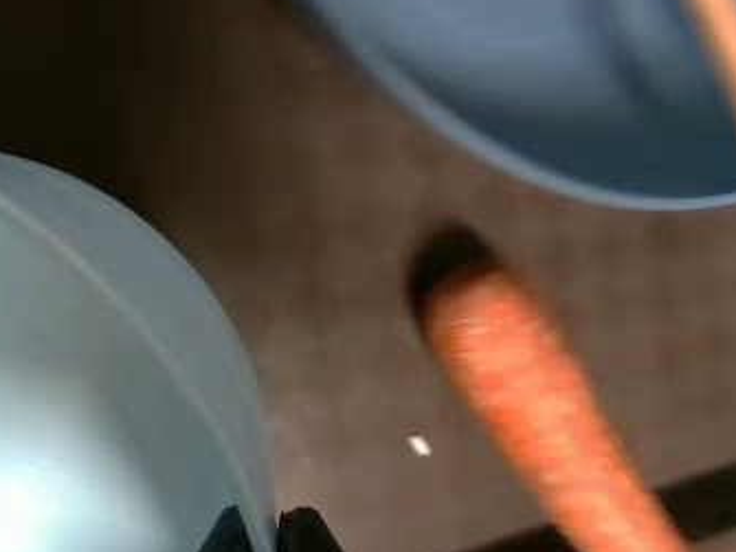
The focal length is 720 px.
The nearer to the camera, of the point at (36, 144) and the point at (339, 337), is the point at (36, 144).
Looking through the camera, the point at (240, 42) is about 6in away.
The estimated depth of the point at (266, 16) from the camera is 6in.
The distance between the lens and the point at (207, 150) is 6in.
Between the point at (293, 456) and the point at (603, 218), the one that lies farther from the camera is the point at (603, 218).
